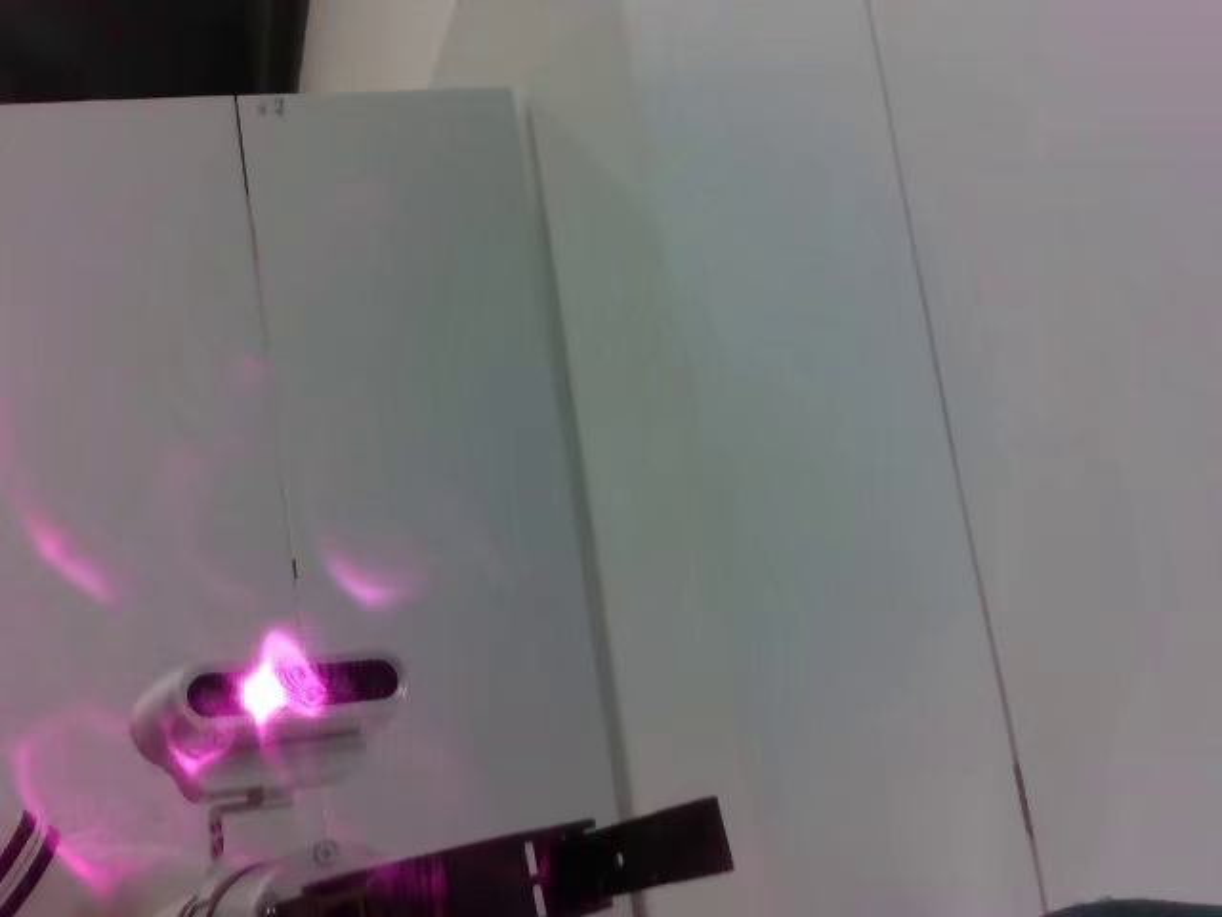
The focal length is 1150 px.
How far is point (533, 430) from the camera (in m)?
1.426
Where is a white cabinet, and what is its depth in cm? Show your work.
Position in the image: (382, 478)
Edges: (286, 482), (572, 446)
Span in pixels = sqrt((572 - 286)^2 + (482 - 446)^2) = 288 px
True span ≈ 34.1 cm
Depth = focal length * true span / span in pixels = 1150 * 34.1 / 288 = 136.2 cm
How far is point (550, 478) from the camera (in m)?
1.420
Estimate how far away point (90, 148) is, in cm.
136.2
